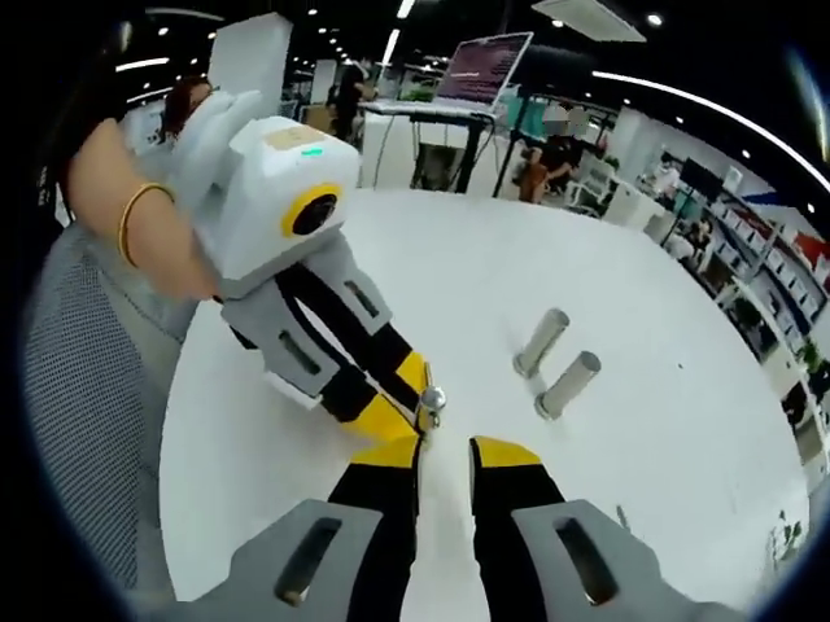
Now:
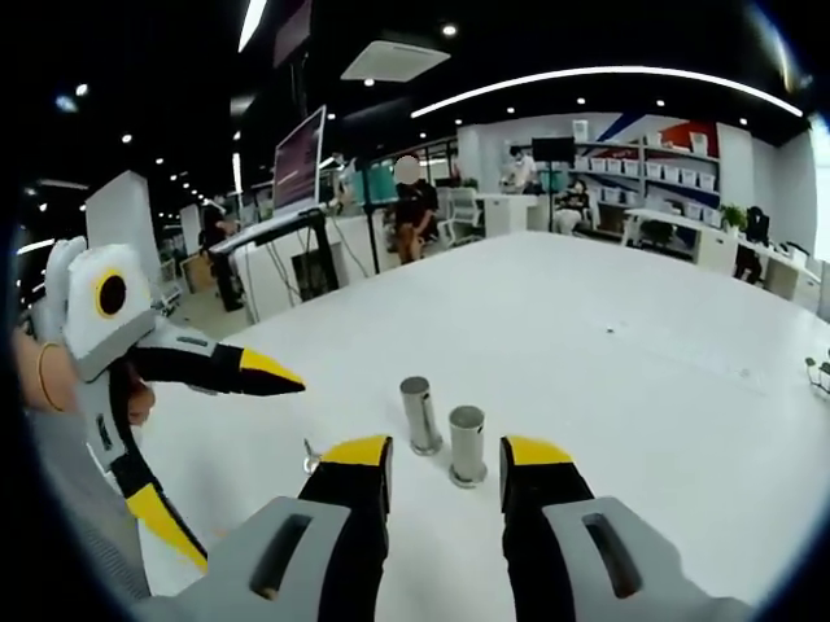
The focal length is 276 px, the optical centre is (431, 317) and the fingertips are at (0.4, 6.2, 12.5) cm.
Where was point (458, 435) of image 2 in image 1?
[572, 373]
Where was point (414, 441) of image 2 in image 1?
[521, 357]
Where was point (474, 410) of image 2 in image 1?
[595, 358]
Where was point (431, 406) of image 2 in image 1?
[556, 339]
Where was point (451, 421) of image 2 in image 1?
[579, 359]
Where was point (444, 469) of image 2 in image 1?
[532, 395]
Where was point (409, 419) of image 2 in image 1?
[533, 338]
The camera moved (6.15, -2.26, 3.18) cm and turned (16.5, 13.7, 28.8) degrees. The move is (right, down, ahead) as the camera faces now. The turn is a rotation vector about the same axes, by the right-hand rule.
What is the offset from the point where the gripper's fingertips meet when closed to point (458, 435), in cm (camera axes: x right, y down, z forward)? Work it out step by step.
Same point in image 1: (572, 373)
Lens distortion: too large to triangulate
Depth ≈ 14.3 cm
Right of the camera ≈ 1.5 cm
Down from the camera ≈ 6.6 cm
From the fingertips = (right, down, depth) - fingertips = (1.5, 6.6, 14.3) - (0.4, 6.2, 12.5) = (1.1, 0.4, 1.8) cm
If I closed now, would that point be between the fingertips? no
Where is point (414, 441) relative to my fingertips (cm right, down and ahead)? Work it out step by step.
Same point in image 1: (521, 357)
Lens distortion: too large to triangulate
Depth ≈ 19.3 cm
Right of the camera ≈ -1.3 cm
Down from the camera ≈ 9.4 cm
From the fingertips = (right, down, depth) - fingertips = (-1.3, 9.4, 19.3) - (0.4, 6.2, 12.5) = (-1.7, 3.2, 6.8) cm
If I closed now, would that point be between the fingertips? no
